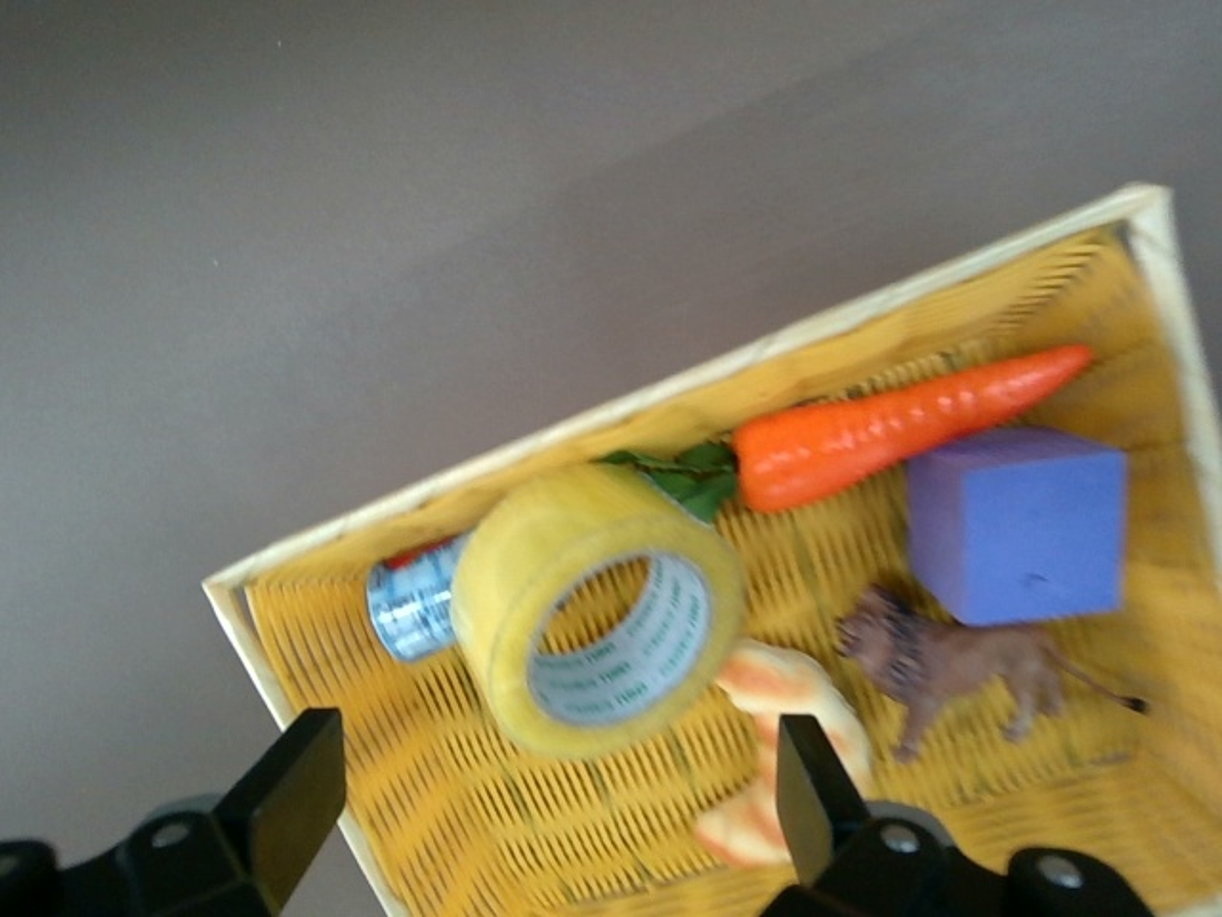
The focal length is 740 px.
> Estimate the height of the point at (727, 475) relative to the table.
Approximately 2.6 centimeters.
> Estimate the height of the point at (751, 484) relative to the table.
Approximately 3.9 centimeters.
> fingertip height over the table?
Approximately 19.2 centimeters.
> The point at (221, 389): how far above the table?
Approximately 0.0 centimeters.
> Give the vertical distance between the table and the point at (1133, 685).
Approximately 1.7 centimeters.
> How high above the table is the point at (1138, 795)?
Approximately 2.6 centimeters.
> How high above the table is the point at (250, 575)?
Approximately 6.2 centimeters.
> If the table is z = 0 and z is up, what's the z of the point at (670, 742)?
Approximately 0.0 centimeters.
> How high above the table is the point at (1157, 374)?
Approximately 5.6 centimeters.
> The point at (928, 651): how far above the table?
Approximately 3.4 centimeters.
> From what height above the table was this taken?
Approximately 33.7 centimeters.
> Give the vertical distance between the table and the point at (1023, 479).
Approximately 6.4 centimeters.
